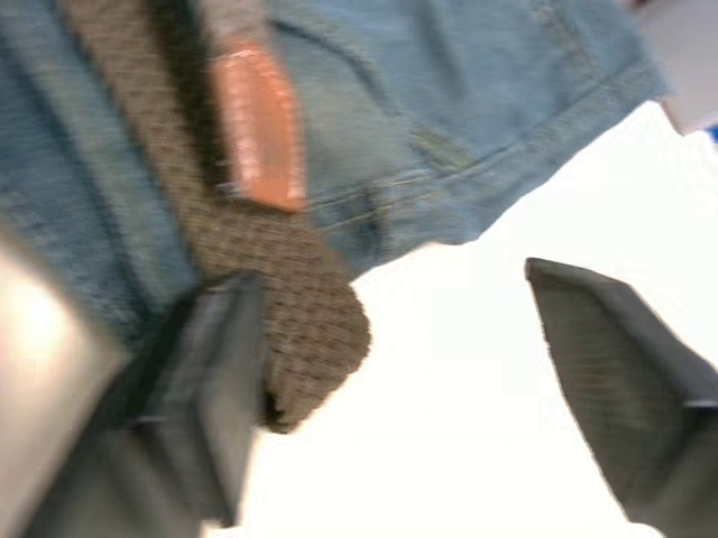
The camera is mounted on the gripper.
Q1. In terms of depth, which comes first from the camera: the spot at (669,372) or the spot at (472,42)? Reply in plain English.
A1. Of the two, the spot at (669,372) and the spot at (472,42), the one nearest the camera is the spot at (669,372).

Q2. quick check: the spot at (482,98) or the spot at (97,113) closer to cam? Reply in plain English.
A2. Depth-wise, of the spot at (482,98) and the spot at (97,113), the nearer is the spot at (97,113).

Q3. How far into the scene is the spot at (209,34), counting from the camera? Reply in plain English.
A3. The spot at (209,34) lies at roughly 10.4 centimetres from the camera.

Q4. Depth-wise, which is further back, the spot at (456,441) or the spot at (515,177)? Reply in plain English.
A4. Of the spot at (456,441) and the spot at (515,177), the more remote from the camera is the spot at (515,177).

